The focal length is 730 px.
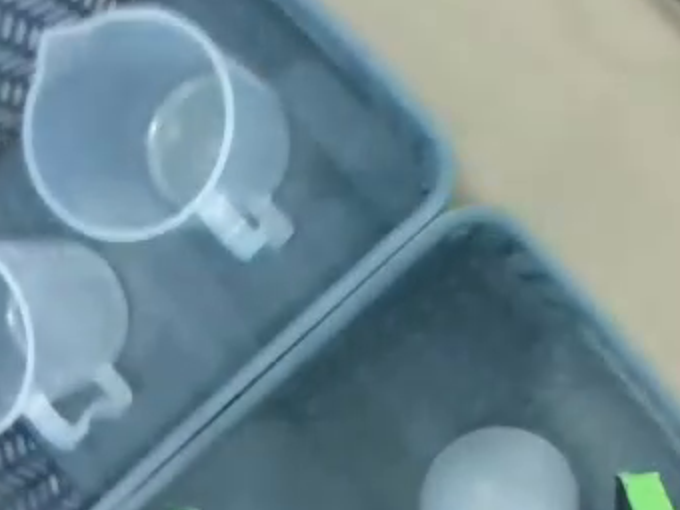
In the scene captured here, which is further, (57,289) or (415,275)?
(415,275)

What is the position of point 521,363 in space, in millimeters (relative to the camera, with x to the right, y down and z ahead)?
(95, 56, 370)

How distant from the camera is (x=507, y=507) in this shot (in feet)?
0.983

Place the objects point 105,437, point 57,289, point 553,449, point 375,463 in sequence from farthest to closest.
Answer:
1. point 105,437
2. point 375,463
3. point 553,449
4. point 57,289

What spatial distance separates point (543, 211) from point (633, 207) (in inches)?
1.94

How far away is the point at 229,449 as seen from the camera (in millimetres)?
397

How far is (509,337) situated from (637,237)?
8.8cm

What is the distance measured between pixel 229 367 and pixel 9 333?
0.148 meters

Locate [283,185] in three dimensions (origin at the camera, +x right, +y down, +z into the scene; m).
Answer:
(-0.030, -0.038, 0.388)

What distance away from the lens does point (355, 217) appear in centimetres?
38.3

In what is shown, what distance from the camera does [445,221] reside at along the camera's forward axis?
253 millimetres

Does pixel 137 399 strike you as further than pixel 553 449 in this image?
Yes

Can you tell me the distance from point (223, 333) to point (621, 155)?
0.237 m

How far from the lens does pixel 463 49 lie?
37.7cm

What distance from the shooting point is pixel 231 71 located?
0.906ft

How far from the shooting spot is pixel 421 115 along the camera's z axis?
10.07 inches

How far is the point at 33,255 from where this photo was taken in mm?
328

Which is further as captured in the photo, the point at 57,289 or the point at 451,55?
the point at 451,55

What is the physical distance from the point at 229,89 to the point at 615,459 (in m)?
0.274

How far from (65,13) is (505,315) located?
283 mm

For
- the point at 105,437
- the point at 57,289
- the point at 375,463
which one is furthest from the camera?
the point at 105,437

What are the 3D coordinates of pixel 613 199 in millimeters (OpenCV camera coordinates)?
(144, -31, 367)

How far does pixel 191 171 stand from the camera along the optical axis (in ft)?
1.282
